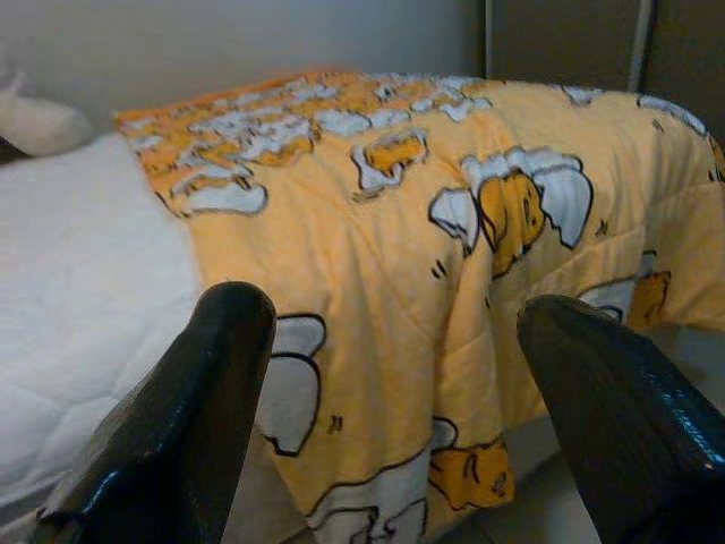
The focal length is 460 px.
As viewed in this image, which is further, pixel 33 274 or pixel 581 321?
pixel 33 274

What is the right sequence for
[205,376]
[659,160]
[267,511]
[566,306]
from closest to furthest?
[205,376] < [566,306] < [267,511] < [659,160]

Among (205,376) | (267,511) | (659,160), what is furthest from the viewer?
(659,160)

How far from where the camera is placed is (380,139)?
77.9 centimetres

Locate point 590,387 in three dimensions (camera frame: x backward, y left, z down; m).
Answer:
(-0.076, -0.037, 0.019)

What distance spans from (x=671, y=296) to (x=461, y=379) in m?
0.46

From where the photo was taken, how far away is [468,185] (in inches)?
22.92

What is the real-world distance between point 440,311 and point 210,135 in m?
0.78

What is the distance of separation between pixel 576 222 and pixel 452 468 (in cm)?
35.3

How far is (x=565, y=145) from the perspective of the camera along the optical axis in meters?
0.67

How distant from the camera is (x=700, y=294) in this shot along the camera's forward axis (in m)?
0.74

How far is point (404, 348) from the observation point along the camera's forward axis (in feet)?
1.68

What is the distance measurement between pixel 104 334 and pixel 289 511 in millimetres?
288

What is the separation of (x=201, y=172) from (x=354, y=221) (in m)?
0.36

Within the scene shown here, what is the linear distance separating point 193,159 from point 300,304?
1.777 ft

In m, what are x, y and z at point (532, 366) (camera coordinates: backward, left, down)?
(-0.101, -0.036, 0.020)

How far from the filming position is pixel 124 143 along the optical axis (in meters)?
1.17

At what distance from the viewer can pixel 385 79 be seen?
1.24 meters

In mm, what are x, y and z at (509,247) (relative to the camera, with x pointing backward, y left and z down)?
(-559, -172, -31)

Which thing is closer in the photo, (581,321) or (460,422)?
(581,321)

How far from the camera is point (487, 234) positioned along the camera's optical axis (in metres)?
0.54

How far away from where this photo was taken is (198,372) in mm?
68
